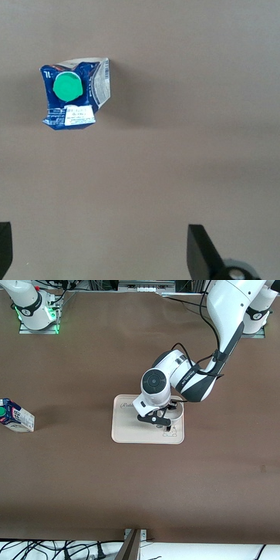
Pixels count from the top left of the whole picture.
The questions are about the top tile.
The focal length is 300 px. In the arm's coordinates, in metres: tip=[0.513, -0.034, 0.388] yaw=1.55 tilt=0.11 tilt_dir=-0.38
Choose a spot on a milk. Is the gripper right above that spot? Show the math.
Milk: pixel (74, 93)
Where the gripper would land: (122, 108)
Gap right in the picture ≈ -0.049 m
Gap up in the picture ≈ 0.053 m
Picture right, in the arm's axes = (cos(yaw), sin(yaw)) = (cos(1.55), sin(1.55)) = (0.021, 1.000)
Picture up, in the arm's axes = (-sin(yaw), cos(yaw)) = (-1.000, 0.021)
Move = gap right · picture right + gap up · picture up = -0.049 · (0.021, 1.000) + 0.053 · (-1.000, 0.021) = (-0.054, -0.048) m
Target = tip + move = (0.513, -0.034) + (-0.054, -0.048) = (0.459, -0.082) m
Distance to move = √((-0.054)² + (-0.048)²) = 0.072 m
Lined up (within 0.02 m)? 0.072 ≥ 0.02, so no
